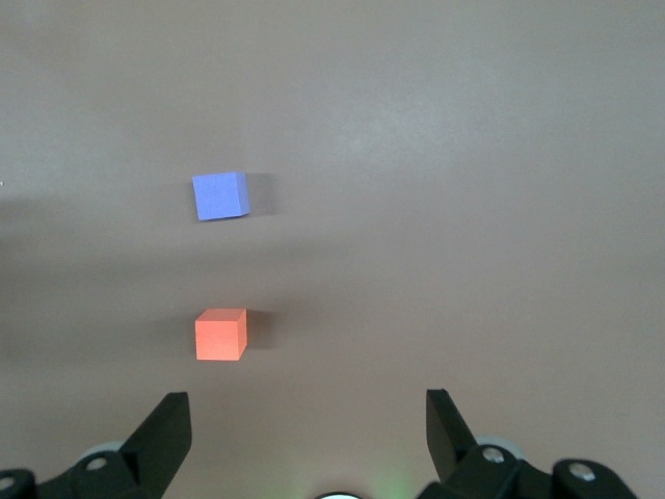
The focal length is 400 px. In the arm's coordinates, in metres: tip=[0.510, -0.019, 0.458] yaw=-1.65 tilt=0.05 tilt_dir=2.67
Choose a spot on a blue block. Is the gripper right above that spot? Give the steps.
Blue block: at (220, 192)
Where the gripper would land: (330, 242)
Error right in the picture: about -0.147 m
Error up in the picture: about 0.078 m
Picture right, in the arm's axes = (cos(yaw), sin(yaw)) = (cos(-1.65), sin(-1.65)) = (-0.079, -0.997)
Picture up, in the arm's axes = (-sin(yaw), cos(yaw)) = (0.997, -0.079)
Move = error right * picture right + error up * picture up = -0.147 * (-0.079, -0.997) + 0.078 * (0.997, -0.079) = (0.089, 0.140) m
Target = tip + move = (0.510, -0.019) + (0.089, 0.140) = (0.599, 0.121) m
Length of the move = sqrt(0.089^2 + 0.140^2) = 0.166 m
Lined up (within 0.02 m)? 0.166 >= 0.02, so no
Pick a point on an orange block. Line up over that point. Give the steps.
Orange block: at (220, 327)
Where the gripper would land: (330, 242)
Error right in the picture: about -0.158 m
Error up in the picture: about -0.116 m
Picture right, in the arm's axes = (cos(yaw), sin(yaw)) = (cos(-1.65), sin(-1.65)) = (-0.079, -0.997)
Picture up, in the arm's axes = (-sin(yaw), cos(yaw)) = (0.997, -0.079)
Move = error right * picture right + error up * picture up = -0.158 * (-0.079, -0.997) + (-0.116) * (0.997, -0.079) = (-0.103, 0.167) m
Target = tip + move = (0.510, -0.019) + (-0.103, 0.167) = (0.407, 0.148) m
Length of the move = sqrt((-0.103)^2 + 0.167^2) = 0.196 m
Lined up to begin with (within 0.02 m)? 0.196 >= 0.02, so no
